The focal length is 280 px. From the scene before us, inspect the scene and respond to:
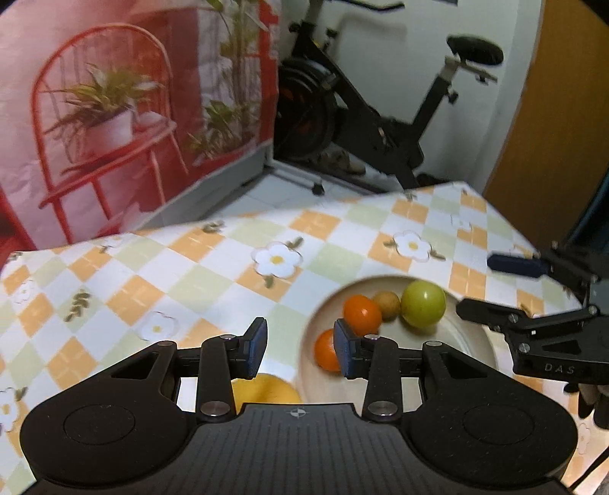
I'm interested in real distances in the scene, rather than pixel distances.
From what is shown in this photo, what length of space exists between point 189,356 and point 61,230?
72.8 cm

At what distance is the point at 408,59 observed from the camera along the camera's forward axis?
978mm

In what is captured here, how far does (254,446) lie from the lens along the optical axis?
0.160 feet

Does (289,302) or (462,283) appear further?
(462,283)

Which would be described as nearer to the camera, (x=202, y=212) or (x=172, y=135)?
(x=172, y=135)

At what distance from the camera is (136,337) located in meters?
0.248

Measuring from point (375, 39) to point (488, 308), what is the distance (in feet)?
4.417

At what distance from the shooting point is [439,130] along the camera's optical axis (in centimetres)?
113.0

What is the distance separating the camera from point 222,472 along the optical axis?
0.041m

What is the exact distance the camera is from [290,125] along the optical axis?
3.943 ft

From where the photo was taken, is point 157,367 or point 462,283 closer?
point 157,367

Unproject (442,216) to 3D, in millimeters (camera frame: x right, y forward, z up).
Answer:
(231, 413, 66)

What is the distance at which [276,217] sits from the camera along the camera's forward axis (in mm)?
388

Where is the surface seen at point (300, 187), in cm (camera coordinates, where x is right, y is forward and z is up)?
(0.7, 130.3, 32.6)

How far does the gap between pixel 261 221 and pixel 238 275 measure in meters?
0.099

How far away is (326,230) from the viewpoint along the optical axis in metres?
0.374

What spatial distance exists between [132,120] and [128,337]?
0.621 m

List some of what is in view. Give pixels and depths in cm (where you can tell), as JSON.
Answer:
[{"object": "small brown fruit", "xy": [387, 305], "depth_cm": 26.2}, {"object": "yellow fruit", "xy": [263, 388], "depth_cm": 17.9}, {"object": "exercise bike", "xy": [365, 114]}, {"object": "green apple", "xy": [423, 304], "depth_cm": 24.2}, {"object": "cream plate", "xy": [472, 343], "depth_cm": 24.5}]
